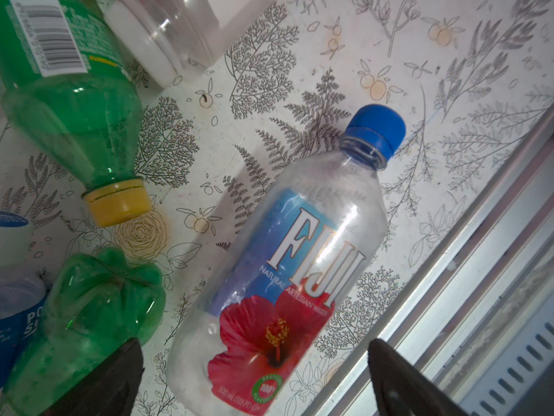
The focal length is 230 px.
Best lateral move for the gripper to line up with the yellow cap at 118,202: left.
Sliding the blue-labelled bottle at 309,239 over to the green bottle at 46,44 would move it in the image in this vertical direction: up.
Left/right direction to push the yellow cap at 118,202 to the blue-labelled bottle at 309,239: right.
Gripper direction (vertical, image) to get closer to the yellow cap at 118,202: up.
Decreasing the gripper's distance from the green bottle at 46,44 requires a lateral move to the left.
